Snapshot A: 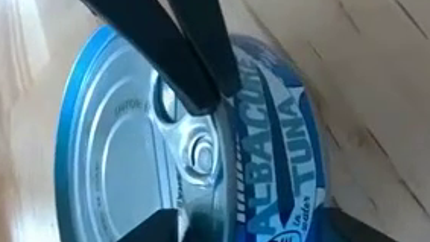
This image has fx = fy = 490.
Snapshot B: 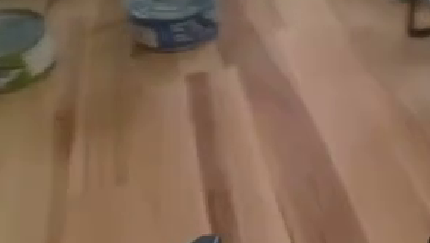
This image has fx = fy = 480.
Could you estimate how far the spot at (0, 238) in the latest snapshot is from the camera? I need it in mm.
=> Roughly 303 millimetres.
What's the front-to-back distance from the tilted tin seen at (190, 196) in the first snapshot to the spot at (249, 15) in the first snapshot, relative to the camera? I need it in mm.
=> The spot at (249, 15) in the first snapshot sits 68 millimetres further back.
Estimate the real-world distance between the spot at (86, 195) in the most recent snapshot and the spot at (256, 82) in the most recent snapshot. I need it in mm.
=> roughly 158 millimetres
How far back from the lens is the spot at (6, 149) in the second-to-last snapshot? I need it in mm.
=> About 260 millimetres from the camera.
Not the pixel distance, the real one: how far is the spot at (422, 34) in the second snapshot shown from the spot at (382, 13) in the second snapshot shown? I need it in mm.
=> Straight line: 51 millimetres.
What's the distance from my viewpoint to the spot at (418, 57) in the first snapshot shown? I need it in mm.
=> Somewhere near 133 millimetres.
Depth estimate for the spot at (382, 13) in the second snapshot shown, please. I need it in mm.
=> Close to 452 millimetres.
